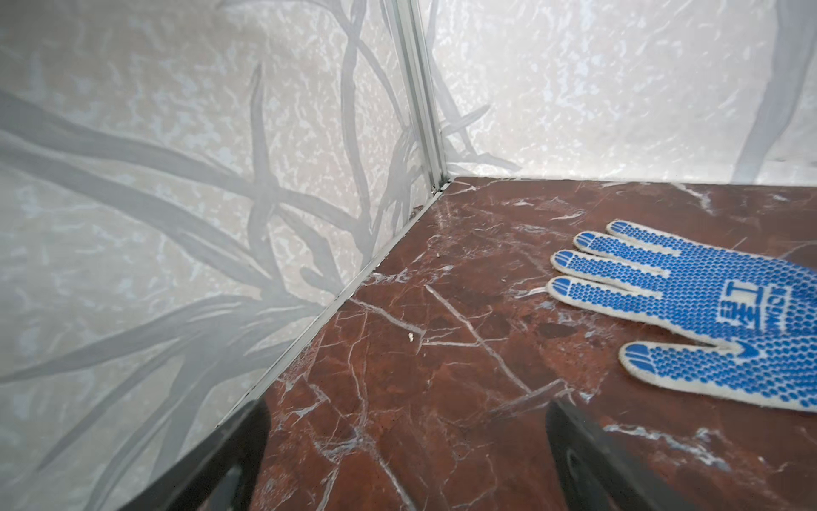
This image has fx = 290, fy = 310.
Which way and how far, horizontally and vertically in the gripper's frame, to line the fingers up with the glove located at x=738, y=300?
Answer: The gripper should go 23.8 centimetres right and 3.1 centimetres down.
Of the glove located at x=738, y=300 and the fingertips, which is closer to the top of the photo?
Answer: The glove located at x=738, y=300 is closer to the top edge than the fingertips.
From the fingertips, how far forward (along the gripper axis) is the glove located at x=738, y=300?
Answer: 10.4 centimetres in the pointing direction.
